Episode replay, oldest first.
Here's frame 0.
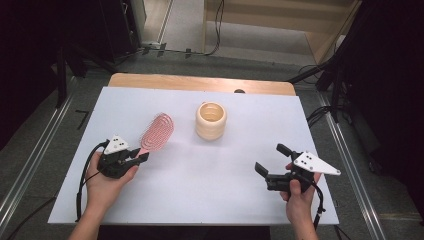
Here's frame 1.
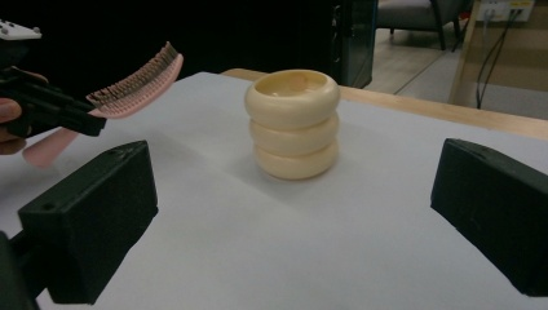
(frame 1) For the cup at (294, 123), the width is 9.5 centimeters.
